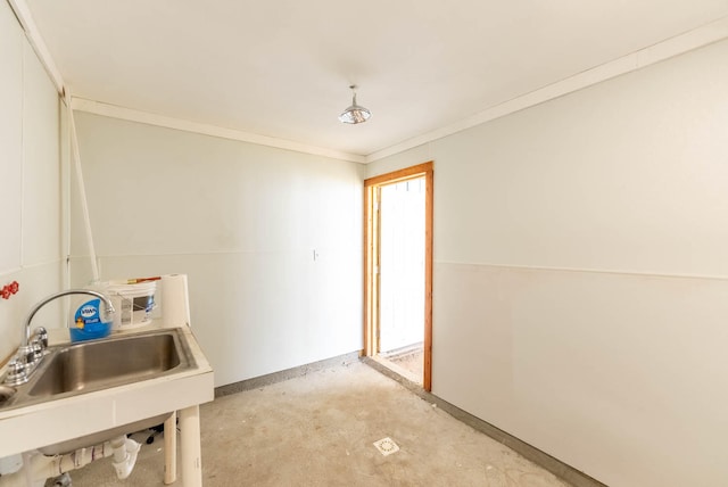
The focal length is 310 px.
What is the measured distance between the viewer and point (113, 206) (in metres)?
2.22

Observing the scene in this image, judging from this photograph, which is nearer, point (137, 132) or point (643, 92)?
point (643, 92)

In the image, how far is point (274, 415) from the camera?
7.88ft

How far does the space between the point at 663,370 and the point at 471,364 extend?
111cm

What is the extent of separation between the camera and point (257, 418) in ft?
7.76

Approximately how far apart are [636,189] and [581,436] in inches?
55.1

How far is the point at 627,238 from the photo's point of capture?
1.61 metres

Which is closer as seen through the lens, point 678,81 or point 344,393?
point 678,81

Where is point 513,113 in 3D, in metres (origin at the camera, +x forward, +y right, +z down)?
(2.09, 1.02, -0.89)

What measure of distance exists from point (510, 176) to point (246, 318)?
96.1 inches

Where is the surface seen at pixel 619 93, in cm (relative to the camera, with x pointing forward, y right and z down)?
(164, 136, -80)

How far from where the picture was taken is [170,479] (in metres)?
1.72

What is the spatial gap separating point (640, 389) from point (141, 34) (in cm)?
302

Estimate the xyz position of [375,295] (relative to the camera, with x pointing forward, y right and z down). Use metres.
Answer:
(3.54, 0.14, 0.60)

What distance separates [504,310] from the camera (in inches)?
84.1

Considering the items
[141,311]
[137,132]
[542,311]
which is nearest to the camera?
[141,311]

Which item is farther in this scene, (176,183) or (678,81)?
(176,183)

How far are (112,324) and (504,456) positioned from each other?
7.77 feet

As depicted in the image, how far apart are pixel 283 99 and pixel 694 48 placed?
86.1 inches

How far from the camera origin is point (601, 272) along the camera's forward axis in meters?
1.70

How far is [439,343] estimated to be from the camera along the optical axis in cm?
261

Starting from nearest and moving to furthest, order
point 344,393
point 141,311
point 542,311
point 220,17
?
point 220,17, point 141,311, point 542,311, point 344,393

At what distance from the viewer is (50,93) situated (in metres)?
1.74
